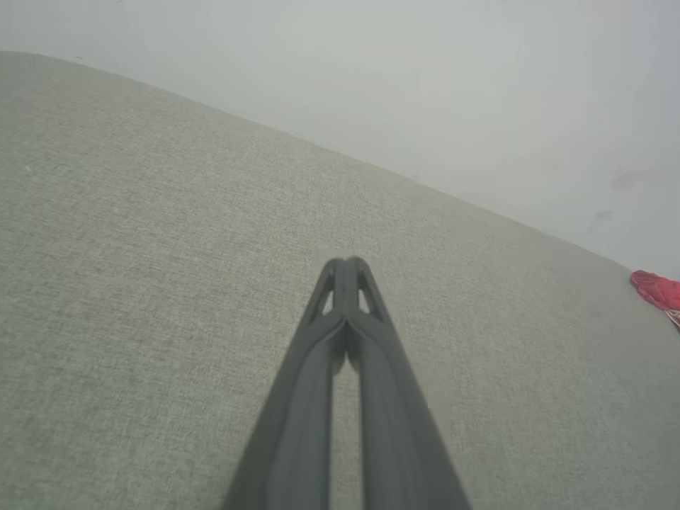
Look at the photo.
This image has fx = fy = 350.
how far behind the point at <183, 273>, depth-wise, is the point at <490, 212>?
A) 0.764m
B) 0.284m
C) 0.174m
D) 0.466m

B

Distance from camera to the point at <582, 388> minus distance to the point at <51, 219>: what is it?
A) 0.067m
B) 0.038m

A

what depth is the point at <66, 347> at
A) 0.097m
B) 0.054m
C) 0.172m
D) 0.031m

C

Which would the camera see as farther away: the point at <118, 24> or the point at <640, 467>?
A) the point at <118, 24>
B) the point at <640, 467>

A

